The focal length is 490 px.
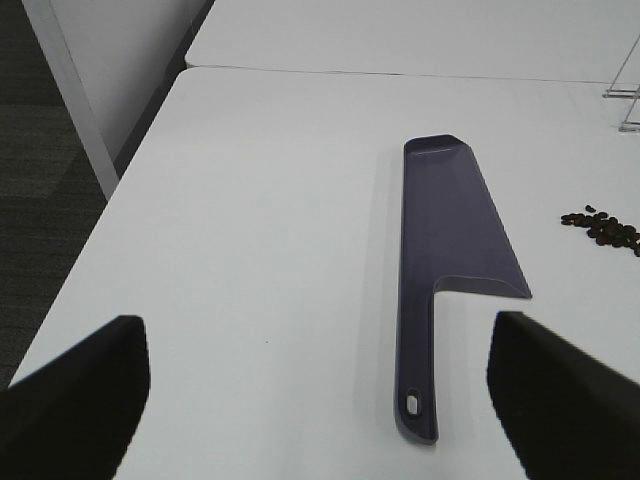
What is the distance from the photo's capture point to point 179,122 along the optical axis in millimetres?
603

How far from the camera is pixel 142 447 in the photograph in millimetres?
359

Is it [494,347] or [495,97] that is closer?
[494,347]

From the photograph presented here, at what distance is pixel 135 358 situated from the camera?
111mm

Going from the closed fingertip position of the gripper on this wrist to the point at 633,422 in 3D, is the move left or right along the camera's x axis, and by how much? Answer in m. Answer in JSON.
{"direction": "right", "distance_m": 0.046}

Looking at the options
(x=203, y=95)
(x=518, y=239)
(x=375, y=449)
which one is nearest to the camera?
(x=375, y=449)

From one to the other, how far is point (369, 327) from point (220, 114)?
33.8cm

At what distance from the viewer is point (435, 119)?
603 mm

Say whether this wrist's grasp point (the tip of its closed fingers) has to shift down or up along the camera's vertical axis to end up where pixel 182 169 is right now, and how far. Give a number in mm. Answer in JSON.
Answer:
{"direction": "up", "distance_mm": 86}

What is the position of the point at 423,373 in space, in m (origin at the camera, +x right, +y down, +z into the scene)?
(0.081, 0.119, 0.380)

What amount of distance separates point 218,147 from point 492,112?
0.335 meters

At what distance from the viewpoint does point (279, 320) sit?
1.391ft

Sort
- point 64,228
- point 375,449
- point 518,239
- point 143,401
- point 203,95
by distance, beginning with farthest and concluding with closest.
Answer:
point 64,228 → point 203,95 → point 518,239 → point 375,449 → point 143,401

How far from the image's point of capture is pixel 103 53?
58.8 cm

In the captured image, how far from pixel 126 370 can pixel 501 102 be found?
0.610 meters

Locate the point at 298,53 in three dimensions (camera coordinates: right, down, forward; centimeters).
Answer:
(-2.8, -23.3, 70.2)

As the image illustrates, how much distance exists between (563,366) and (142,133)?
69.1cm

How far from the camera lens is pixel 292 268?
460 millimetres

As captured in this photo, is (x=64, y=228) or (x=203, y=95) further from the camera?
(x=64, y=228)

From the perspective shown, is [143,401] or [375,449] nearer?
[143,401]

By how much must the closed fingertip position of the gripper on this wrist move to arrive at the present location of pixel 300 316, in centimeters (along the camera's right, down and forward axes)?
(-1.5, 5.3, 30.6)

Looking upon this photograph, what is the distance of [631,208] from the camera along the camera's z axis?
50.6 cm

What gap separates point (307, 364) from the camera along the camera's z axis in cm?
39.8

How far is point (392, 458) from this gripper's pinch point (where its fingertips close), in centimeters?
27.1

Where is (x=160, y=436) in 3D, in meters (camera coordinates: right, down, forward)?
(-0.115, 0.159, 0.363)

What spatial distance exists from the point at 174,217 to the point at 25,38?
86.93 inches

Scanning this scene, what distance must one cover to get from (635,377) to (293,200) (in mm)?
334
